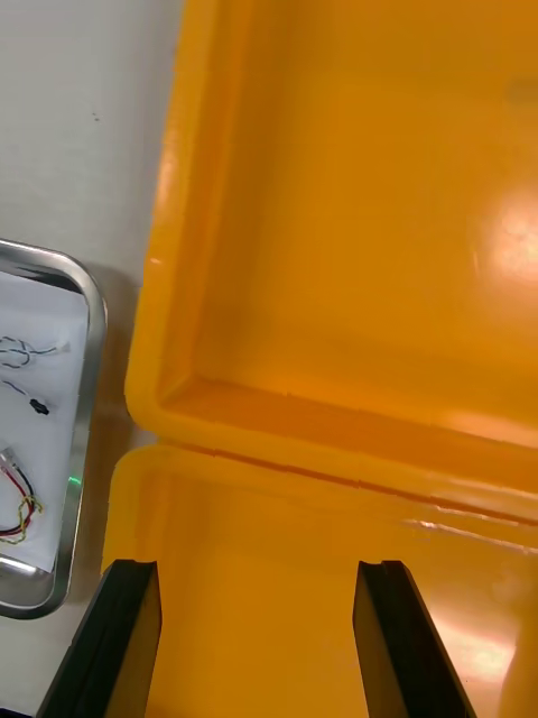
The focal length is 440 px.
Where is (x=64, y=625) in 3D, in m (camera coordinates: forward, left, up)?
(0.345, 0.154, -0.210)

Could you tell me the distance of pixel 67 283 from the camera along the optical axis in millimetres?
285

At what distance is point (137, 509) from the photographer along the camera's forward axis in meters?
0.246

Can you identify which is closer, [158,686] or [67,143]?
[67,143]

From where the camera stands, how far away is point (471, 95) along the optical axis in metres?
0.251

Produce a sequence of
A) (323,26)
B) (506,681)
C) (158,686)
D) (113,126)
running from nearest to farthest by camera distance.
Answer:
(323,26) < (113,126) < (506,681) < (158,686)

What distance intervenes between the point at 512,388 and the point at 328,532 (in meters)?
0.154

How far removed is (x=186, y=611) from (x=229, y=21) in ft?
1.231

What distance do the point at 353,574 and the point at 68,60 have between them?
38.6cm

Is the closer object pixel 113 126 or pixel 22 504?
pixel 113 126

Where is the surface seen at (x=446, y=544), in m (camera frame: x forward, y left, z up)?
(0.301, -0.128, -0.127)

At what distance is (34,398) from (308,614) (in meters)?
0.250

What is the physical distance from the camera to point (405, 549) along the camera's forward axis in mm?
304

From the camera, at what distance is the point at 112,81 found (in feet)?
0.885

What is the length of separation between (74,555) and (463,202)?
0.339m

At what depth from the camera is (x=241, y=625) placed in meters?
0.327

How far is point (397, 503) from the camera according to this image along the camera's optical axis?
0.761 feet

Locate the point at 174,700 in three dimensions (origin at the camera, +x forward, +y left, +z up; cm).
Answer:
(34.5, 6.7, -27.0)

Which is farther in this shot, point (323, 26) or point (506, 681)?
point (506, 681)

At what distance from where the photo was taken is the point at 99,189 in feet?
0.928

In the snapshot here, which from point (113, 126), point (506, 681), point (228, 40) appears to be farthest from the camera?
point (506, 681)

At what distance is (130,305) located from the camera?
0.967ft

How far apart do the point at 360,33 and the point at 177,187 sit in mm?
148
